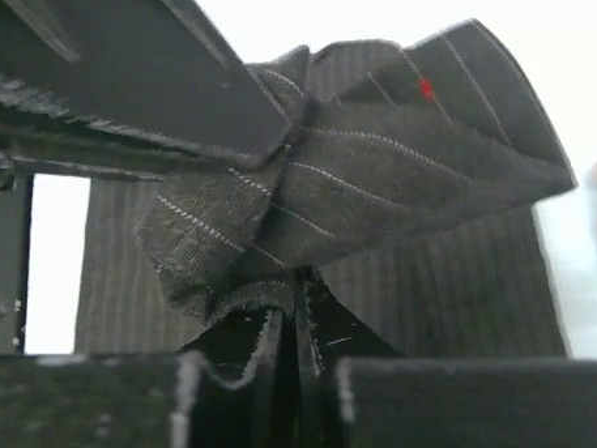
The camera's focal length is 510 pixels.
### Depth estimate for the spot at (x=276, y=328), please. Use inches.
Maybe 3.7 in.

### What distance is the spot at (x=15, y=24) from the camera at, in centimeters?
Maybe 7.3 cm.

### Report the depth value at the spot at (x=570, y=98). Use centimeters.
Close to 41.6 cm.

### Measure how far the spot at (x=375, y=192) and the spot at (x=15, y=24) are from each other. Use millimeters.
It comes to 76 mm.

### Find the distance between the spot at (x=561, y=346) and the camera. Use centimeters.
Somewhere near 33.7 cm.

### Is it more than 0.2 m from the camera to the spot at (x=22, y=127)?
Nope

